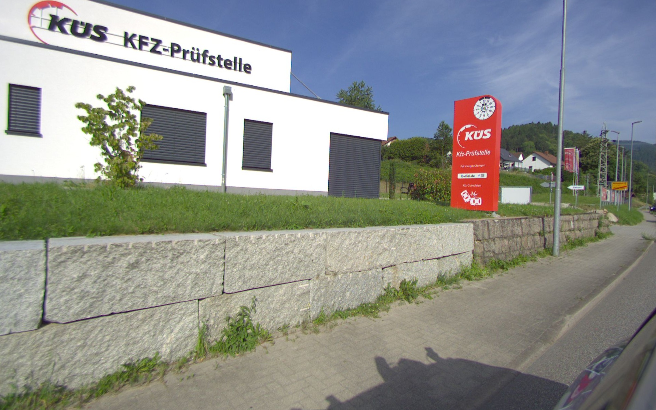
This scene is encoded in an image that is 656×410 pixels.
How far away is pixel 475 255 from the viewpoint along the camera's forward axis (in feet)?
21.6

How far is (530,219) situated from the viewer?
8279mm

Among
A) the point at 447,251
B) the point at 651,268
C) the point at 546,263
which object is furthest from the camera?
the point at 651,268

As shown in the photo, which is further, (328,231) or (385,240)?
(385,240)

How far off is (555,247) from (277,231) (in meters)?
8.34

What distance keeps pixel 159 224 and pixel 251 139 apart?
24.9 feet

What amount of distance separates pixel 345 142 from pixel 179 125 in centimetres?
548

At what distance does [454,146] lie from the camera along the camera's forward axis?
9.64 metres

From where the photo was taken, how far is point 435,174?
546 inches

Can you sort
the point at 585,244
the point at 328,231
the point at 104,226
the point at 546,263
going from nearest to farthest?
the point at 104,226 < the point at 328,231 < the point at 546,263 < the point at 585,244

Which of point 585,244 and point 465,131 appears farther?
point 585,244

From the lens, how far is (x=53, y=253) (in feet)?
7.50

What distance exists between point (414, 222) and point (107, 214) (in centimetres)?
457

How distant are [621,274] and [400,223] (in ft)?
16.2

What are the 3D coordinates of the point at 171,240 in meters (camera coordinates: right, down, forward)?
(-1.25, 0.31, 2.78)

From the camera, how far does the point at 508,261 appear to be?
716 cm

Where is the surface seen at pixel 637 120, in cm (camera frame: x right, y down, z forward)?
(2794, -689, 3025)

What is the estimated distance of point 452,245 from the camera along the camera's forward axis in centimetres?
590

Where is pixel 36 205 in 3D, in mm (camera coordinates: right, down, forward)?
(-2748, 37, 3240)

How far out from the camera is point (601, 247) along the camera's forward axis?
1020cm

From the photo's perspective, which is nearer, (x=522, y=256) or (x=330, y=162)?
(x=522, y=256)

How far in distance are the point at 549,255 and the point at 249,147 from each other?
339 inches

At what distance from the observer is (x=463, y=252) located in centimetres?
618
